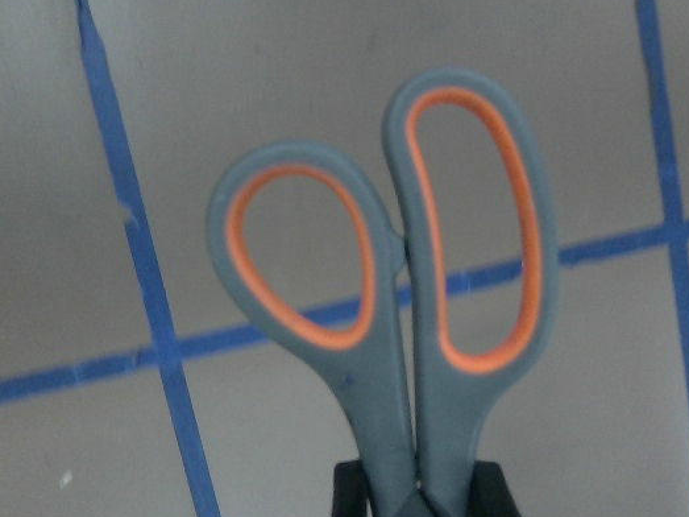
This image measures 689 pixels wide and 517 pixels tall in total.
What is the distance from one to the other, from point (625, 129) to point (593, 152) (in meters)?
0.018

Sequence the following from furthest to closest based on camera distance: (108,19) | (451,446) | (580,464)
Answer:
1. (580,464)
2. (108,19)
3. (451,446)

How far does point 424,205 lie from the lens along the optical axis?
0.158 m

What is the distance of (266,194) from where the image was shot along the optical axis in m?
0.265

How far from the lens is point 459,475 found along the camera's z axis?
14.2 cm

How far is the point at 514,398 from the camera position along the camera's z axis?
0.278 m

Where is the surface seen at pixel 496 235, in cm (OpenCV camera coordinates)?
(6.8, -1.0, 27.2)

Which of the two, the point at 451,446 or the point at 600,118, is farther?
the point at 600,118

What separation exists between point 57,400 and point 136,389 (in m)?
0.033

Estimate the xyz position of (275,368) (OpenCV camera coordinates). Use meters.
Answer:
(-0.030, 0.049, 0.270)

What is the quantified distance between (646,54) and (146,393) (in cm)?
26.8

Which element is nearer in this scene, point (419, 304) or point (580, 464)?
point (419, 304)

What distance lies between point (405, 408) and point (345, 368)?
1.7 cm

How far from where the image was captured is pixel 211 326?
0.878 feet

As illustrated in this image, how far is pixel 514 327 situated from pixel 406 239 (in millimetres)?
142

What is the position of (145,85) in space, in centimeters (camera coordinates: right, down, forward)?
(-8.2, -7.2, 25.9)

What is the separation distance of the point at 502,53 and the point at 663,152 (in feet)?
0.287

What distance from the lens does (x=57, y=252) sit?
26.2cm

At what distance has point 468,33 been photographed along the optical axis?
265 mm

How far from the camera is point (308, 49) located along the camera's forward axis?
262mm

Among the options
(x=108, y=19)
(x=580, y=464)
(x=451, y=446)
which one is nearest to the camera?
(x=451, y=446)

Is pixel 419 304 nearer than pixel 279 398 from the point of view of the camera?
Yes

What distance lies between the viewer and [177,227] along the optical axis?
0.264 meters
